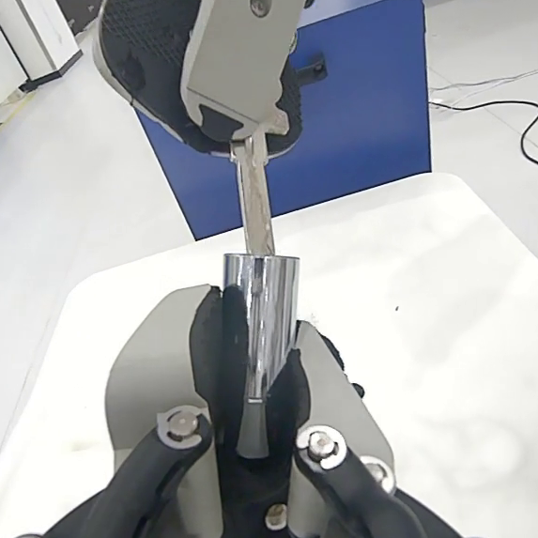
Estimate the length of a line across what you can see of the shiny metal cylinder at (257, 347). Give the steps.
Physical size ~ 4.6 cm
Endpoints: (254, 458), (261, 256)
Size in the image = sqrt((261 - 254)**2 + (458 - 256)**2) = 202 px
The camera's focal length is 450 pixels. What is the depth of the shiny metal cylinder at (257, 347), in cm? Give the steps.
Distance = focal length * physical size / size in the image = 450 * 4.6 / 202 = 10.2 cm
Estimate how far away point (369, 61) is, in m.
0.589
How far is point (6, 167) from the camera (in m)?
3.540
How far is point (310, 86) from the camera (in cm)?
61.0
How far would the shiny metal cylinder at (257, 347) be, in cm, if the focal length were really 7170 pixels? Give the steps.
Distance = focal length * physical size / size in the image = 7170 * 4.6 / 202 = 163.3 cm
